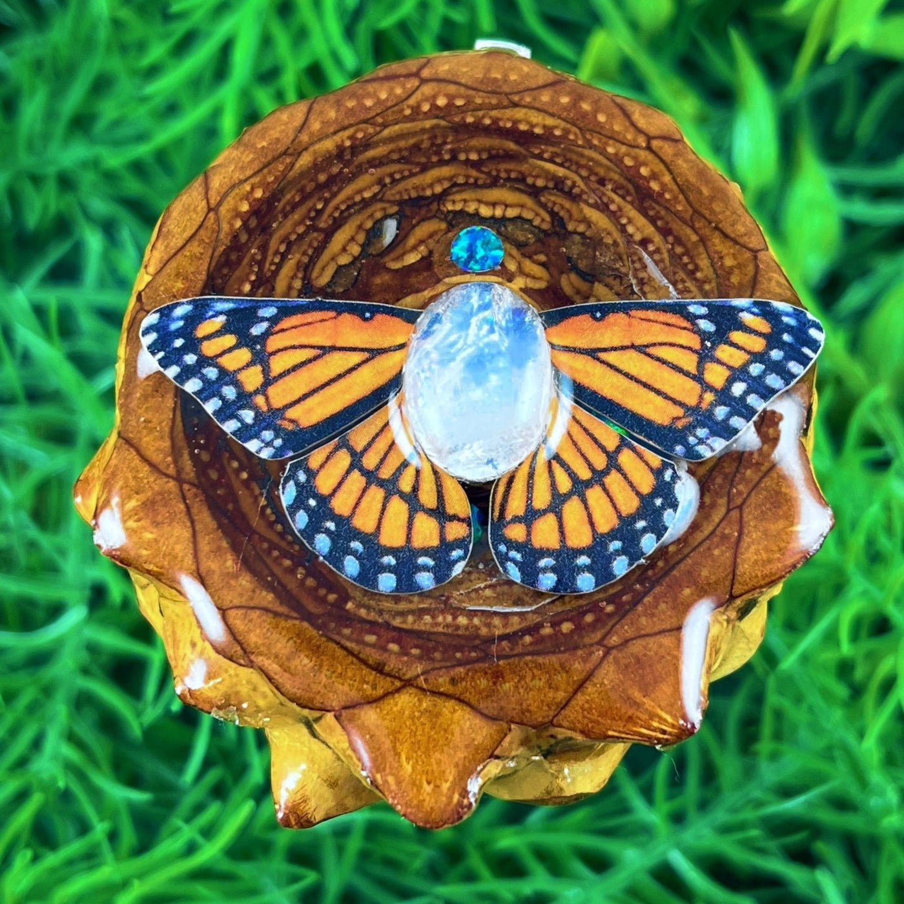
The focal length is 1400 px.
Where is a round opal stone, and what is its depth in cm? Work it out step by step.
Pixel: (478, 381)
Edge pixels: (474, 481), (480, 282)
Size in the image = √((480 − 474)² + (481 − 282)²) = 199 px
True size ≈ 1.1 cm
Depth = focal length × true size / size in the image = 1400 × 1.1 / 199 = 7.7 cm
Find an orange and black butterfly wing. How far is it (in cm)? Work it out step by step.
Pixel: (682, 363)
Edge pixels: (555, 366), (813, 361)
Size in the image = √((813 − 555)² + (366 − 361)²) = 258 px
True size ≈ 1.4 cm
Depth = focal length × true size / size in the image = 1400 × 1.4 / 258 = 7.6 cm
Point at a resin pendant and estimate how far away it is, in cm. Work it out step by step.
Pixel: (358, 456)
Edge pixels: (380, 798), (542, 66)
Size in the image = √((542 − 380)² + (798 − 66)²) = 750 px
True size ≈ 4.0 cm
Depth = focal length × true size / size in the image = 1400 × 4.0 / 750 = 7.5 cm
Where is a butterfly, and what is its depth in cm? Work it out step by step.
Pixel: (547, 497)
Edge pixels: (156, 361), (791, 383)
Size in the image = √((791 − 156)² + (383 − 361)²) = 635 px
True size ≈ 3.4 cm
Depth = focal length × true size / size in the image = 1400 × 3.4 / 635 = 7.5 cm
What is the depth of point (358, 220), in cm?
8.0
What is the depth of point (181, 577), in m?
0.073
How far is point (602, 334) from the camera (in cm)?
7.6
